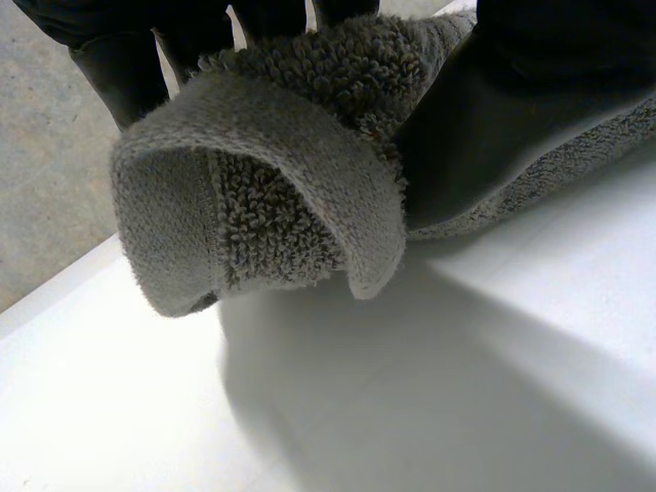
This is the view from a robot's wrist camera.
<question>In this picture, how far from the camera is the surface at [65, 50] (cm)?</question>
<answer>49.9 centimeters</answer>
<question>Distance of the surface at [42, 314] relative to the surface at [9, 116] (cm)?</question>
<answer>27.4 centimeters</answer>
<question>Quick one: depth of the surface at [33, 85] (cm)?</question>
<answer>49.8 centimeters</answer>
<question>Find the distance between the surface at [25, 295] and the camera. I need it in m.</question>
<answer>0.557 meters</answer>
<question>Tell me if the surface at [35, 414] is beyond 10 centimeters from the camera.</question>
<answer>yes</answer>
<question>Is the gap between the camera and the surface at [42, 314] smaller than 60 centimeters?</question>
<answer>yes</answer>
